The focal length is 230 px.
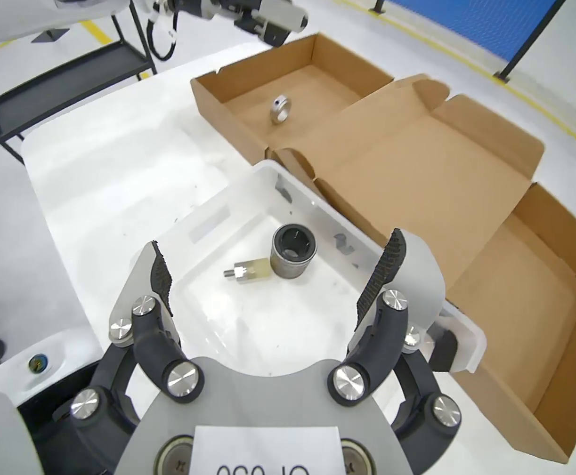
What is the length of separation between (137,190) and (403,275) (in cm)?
39.6

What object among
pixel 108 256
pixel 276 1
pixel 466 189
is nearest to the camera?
pixel 276 1

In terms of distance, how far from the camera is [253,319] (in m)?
0.291

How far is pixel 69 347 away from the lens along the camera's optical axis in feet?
1.458

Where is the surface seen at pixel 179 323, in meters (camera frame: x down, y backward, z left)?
(0.109, -0.281, 0.140)

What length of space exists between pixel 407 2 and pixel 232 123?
298.2cm

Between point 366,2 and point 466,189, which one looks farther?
point 366,2

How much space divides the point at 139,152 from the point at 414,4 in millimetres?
3048

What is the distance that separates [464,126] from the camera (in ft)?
1.289

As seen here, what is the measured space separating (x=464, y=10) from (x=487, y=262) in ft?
9.116

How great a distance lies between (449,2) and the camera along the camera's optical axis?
5.913 feet

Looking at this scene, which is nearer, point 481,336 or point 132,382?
point 481,336

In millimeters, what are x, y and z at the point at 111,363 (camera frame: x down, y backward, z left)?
(42, -71, 58)

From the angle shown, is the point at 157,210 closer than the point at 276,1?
No

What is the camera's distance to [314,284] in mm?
316

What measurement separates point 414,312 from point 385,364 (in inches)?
1.13

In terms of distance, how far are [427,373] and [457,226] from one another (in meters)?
0.296

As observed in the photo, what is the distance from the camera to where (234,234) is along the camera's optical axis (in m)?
0.333

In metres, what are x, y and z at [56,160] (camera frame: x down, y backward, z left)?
(-0.132, -0.354, 0.406)

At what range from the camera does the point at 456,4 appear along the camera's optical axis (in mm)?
1775

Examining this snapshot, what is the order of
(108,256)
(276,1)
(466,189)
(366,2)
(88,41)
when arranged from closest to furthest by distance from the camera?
(276,1), (108,256), (466,189), (88,41), (366,2)

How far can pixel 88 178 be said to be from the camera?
0.347m

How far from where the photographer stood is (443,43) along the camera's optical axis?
6.774ft
